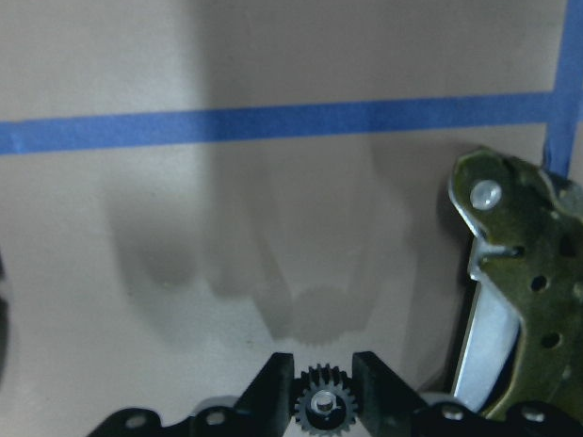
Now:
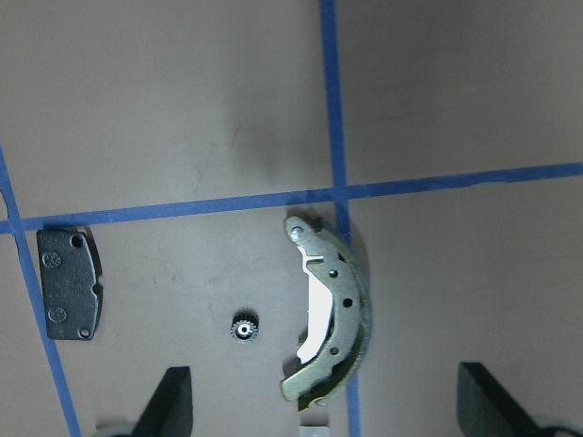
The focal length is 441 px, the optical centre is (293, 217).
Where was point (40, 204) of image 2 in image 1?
out of view
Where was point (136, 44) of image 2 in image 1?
out of view
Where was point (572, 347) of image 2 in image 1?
out of view
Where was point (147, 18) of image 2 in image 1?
out of view
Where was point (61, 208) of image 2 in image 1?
out of view
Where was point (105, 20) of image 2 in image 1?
out of view
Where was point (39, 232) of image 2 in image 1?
out of view
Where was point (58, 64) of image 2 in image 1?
out of view
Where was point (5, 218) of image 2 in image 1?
out of view
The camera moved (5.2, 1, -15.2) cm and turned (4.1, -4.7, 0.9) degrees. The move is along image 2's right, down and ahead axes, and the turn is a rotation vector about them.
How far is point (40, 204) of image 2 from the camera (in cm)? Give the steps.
Same point in image 1: out of view, so can't triangulate
Estimated depth ~ 30.1 cm
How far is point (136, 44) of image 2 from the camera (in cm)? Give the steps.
Same point in image 1: out of view, so can't triangulate
Estimated depth ~ 26.9 cm
